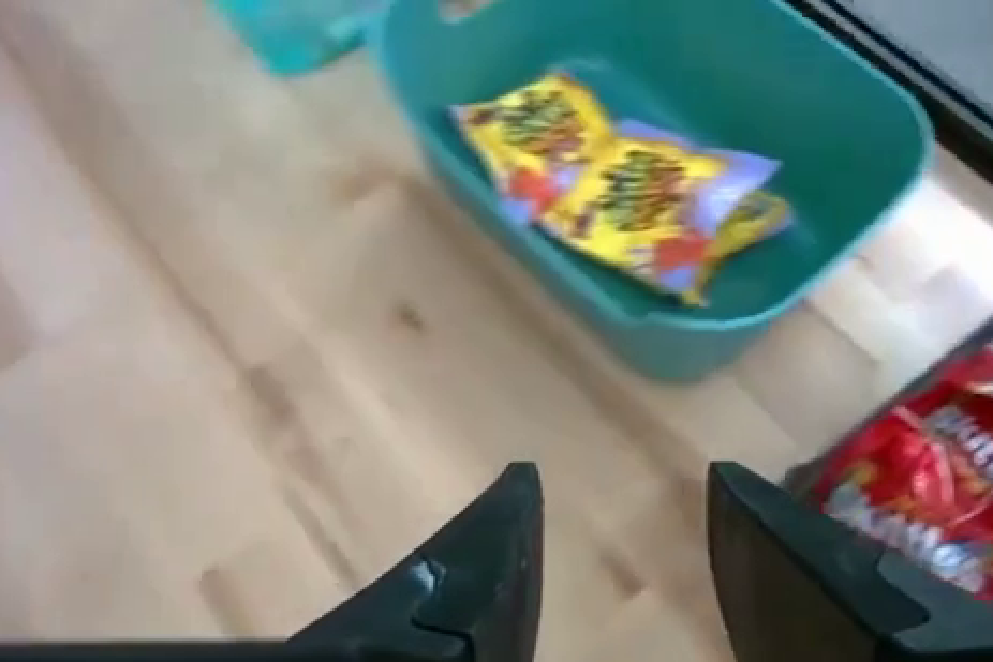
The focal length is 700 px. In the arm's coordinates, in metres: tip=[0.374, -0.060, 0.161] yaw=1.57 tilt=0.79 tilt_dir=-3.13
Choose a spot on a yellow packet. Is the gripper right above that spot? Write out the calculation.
Yellow packet: pixel (539, 131)
Spot straight below the gripper: (609, 619)
Gap right in the image ≈ -0.030 m
Gap up in the image ≈ 0.220 m
Image right, in the arm's axes = (cos(yaw), sin(yaw)) = (cos(1.57), sin(1.57)) = (0.001, 1.000)
Image up, in the arm's axes = (-sin(yaw), cos(yaw)) = (-1.000, 0.001)
Move = gap right · image right + gap up · image up = -0.030 · (0.001, 1.000) + 0.220 · (-1.000, 0.001) = (-0.220, -0.030) m
Target = tip + move = (0.374, -0.060) + (-0.220, -0.030) = (0.154, -0.090) m
Length of the move = √((-0.220)² + (-0.030)²) = 0.222 m
Lined up (within 0.02 m)? 0.222 ≥ 0.02, so no
